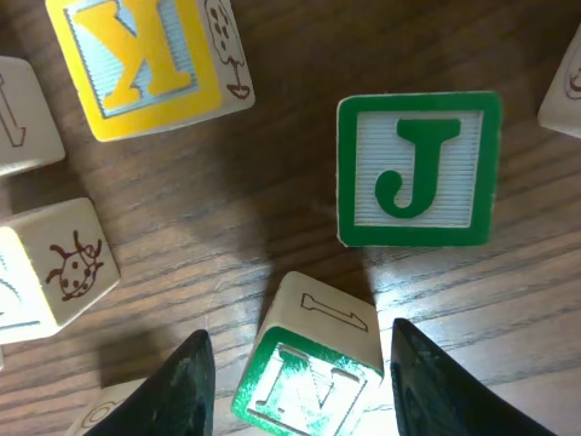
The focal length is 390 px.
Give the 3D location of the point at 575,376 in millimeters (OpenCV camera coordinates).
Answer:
(85, 47, 116)

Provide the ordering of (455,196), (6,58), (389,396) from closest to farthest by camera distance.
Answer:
(455,196), (6,58), (389,396)

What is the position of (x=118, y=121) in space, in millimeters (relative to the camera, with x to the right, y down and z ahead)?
(-36, -20, 82)

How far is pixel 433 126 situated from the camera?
73 millimetres

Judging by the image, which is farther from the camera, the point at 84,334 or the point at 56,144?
the point at 84,334

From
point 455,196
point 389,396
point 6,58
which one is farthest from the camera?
point 389,396

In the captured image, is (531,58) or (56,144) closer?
(531,58)

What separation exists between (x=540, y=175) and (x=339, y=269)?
59 millimetres

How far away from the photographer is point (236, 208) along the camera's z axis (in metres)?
0.12

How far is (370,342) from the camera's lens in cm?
10.0

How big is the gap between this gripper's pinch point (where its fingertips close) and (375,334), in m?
0.03

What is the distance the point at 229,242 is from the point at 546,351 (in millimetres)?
99

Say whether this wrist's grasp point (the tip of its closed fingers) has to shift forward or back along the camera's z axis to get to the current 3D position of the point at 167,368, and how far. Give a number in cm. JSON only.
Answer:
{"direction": "back", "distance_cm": 2.0}

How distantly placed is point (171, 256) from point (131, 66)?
6.2 cm

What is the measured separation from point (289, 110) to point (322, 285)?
0.05 m

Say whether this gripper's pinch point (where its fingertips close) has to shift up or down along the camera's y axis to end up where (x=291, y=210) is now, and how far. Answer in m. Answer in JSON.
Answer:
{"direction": "up", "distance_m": 0.037}

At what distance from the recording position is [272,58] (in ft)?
0.34

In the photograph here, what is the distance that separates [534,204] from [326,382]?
0.07m

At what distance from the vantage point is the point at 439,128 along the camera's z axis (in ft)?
0.24

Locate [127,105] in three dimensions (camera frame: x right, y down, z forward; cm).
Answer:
(-3.3, -2.3, 8.0)

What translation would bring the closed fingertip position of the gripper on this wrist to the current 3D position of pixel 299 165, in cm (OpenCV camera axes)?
(0.2, -4.9, 1.5)

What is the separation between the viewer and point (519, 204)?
0.10 m

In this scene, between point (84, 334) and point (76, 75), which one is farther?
point (84, 334)

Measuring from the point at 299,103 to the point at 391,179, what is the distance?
0.133 ft

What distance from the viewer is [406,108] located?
0.239 ft

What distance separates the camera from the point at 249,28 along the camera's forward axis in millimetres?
102

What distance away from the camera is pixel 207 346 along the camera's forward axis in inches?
3.59
